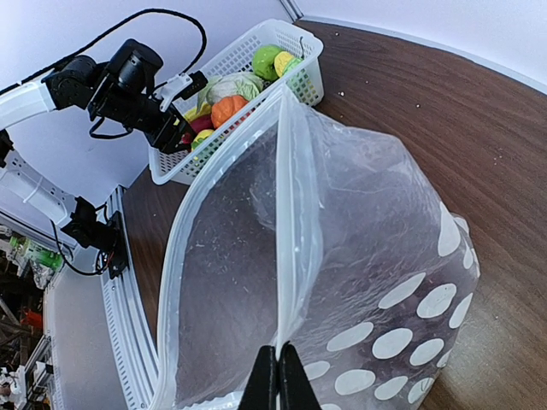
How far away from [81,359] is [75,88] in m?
0.606

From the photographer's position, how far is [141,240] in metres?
0.578

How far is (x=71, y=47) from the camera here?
502mm

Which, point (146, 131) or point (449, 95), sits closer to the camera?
point (449, 95)

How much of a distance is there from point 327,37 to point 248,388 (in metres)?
0.674

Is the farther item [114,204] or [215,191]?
[114,204]

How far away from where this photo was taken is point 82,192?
73.1cm

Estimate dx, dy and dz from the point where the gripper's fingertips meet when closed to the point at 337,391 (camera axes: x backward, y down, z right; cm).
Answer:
(-5.0, 5.5, 3.3)

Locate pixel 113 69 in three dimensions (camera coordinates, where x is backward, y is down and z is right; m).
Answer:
(-0.332, -0.187, -0.231)

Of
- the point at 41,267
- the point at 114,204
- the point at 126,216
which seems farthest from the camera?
the point at 41,267

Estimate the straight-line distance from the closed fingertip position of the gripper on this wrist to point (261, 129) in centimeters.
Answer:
8.9

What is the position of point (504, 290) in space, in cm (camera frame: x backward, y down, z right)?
(-22.0, 8.8, 22.8)

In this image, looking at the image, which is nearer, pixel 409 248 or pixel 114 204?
pixel 409 248

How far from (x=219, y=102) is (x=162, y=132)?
0.413 feet

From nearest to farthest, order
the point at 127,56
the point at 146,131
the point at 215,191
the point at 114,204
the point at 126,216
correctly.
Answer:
the point at 215,191, the point at 127,56, the point at 146,131, the point at 126,216, the point at 114,204

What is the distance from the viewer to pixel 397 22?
1.499 ft

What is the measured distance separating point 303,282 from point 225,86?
0.509 meters

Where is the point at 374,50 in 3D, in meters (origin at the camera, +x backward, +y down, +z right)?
(-0.475, -0.288, 0.183)

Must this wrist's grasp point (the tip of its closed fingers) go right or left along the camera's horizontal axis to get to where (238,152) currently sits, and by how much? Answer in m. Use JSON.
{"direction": "left", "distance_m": 0.019}

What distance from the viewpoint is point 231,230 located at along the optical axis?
149 millimetres

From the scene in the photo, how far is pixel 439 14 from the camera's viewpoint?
35.6 centimetres

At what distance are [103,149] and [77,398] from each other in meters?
0.664

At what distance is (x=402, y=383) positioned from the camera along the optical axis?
0.494 ft

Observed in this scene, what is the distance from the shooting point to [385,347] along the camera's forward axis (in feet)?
0.492

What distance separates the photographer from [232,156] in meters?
0.127

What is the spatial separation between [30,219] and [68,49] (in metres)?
0.512

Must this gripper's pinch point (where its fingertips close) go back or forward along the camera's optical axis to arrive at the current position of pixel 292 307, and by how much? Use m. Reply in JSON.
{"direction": "back", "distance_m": 0.026}
